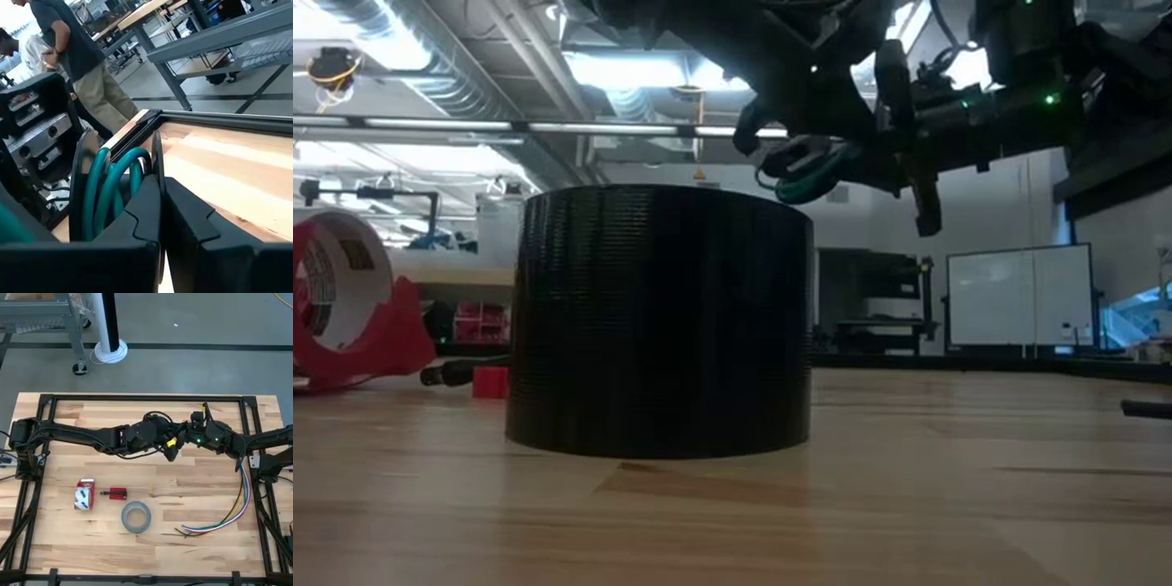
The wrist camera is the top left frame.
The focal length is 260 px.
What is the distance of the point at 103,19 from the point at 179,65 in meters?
3.149

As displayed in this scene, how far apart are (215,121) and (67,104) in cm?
40.3

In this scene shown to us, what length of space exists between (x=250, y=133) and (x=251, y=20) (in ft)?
3.191

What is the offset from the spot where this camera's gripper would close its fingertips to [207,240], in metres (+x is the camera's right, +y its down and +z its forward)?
(0.008, 0.004, -0.050)

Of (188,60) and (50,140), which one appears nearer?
(50,140)

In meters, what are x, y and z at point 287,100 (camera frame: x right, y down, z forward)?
(0.917, -0.300, 1.727)

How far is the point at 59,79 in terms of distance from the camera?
14.1 cm

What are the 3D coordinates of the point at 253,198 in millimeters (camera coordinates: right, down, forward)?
(134, 65, 333)

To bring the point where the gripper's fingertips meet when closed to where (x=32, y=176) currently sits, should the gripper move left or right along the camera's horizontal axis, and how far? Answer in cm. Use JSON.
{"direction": "left", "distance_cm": 6.9}

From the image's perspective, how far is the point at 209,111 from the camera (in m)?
2.225

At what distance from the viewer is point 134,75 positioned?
4.936 meters

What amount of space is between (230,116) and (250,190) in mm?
176

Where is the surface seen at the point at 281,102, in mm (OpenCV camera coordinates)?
(884, -287, 1745)

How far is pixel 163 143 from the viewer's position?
58.9 centimetres

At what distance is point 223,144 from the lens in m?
0.456

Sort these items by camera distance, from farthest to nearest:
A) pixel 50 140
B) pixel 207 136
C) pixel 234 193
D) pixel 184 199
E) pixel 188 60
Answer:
1. pixel 188 60
2. pixel 207 136
3. pixel 234 193
4. pixel 50 140
5. pixel 184 199

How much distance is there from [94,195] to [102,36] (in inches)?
190.30

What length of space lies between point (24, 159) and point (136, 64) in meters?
5.344

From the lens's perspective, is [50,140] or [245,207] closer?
[50,140]

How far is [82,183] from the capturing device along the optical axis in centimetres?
11.6

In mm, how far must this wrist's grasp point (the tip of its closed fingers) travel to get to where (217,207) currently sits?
269

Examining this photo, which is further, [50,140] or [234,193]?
[234,193]

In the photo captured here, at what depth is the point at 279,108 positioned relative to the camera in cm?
171.2

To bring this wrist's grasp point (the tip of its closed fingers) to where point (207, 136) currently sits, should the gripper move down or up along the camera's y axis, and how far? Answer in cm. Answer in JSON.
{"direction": "up", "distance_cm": 3.7}

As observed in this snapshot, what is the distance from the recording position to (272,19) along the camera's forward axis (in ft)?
3.619

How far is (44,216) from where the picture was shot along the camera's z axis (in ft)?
1.893

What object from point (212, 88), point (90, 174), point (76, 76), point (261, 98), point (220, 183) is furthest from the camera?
point (212, 88)
